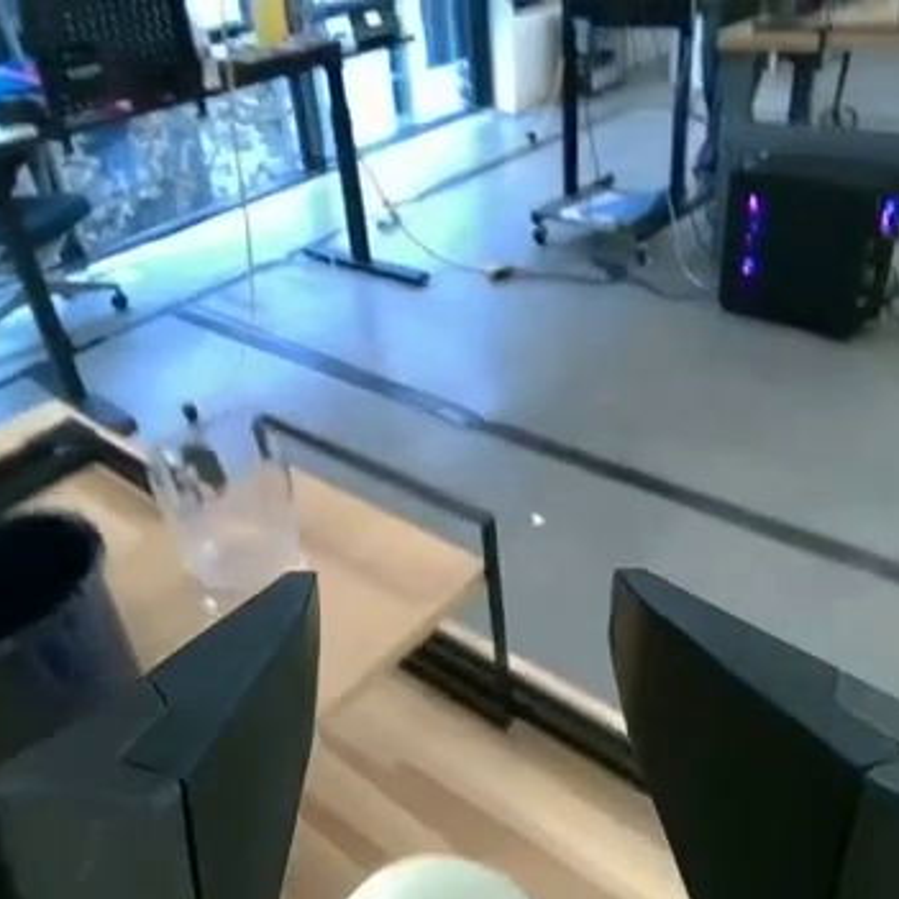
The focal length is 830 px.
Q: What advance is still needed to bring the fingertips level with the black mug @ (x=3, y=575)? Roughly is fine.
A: 10 in.
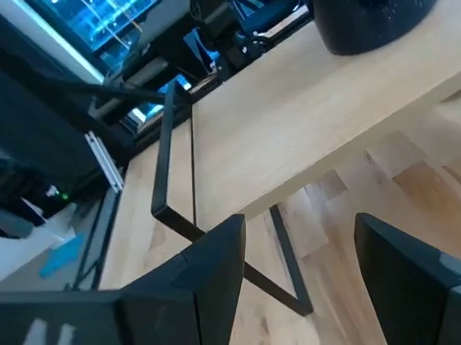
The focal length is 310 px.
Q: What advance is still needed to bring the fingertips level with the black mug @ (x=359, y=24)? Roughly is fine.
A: 6 in.
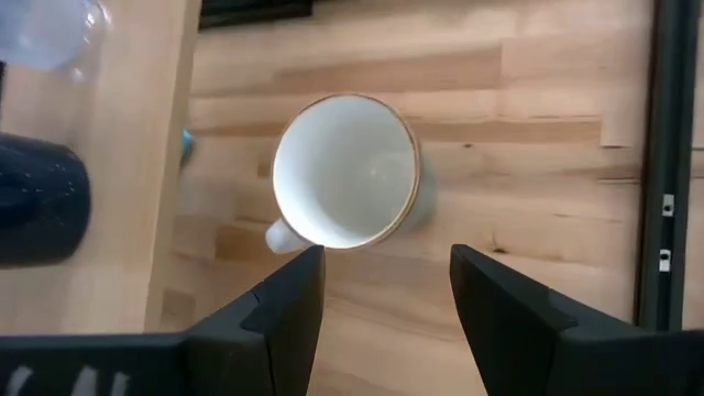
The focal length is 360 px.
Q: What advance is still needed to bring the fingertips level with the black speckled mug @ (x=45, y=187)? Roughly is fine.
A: 4 in.
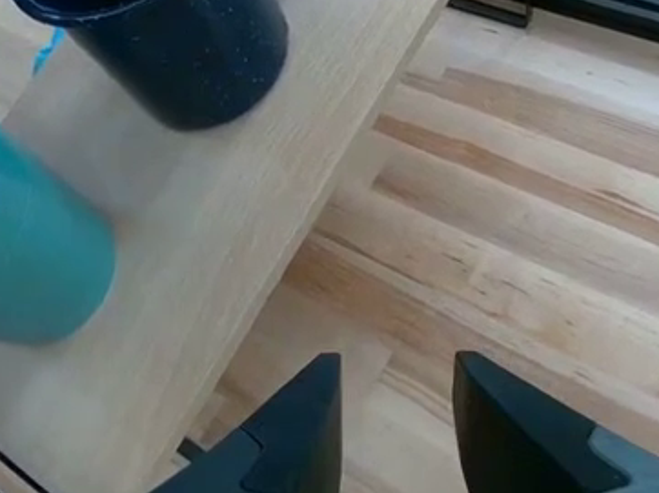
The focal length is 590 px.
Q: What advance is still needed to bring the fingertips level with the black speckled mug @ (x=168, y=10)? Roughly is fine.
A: 6 in.
